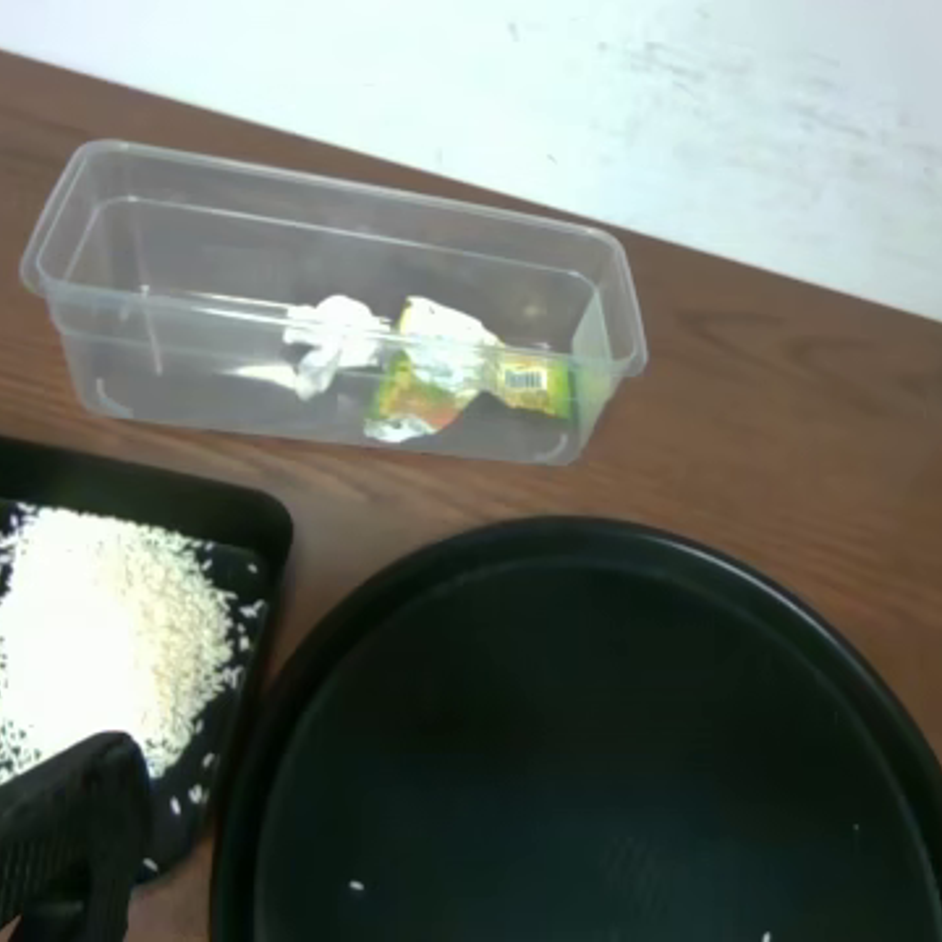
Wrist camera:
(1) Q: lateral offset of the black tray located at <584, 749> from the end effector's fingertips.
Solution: 1.5 centimetres to the right.
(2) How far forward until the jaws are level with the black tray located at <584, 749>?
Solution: 24.8 centimetres.
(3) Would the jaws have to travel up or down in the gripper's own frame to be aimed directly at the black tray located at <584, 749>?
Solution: Down.
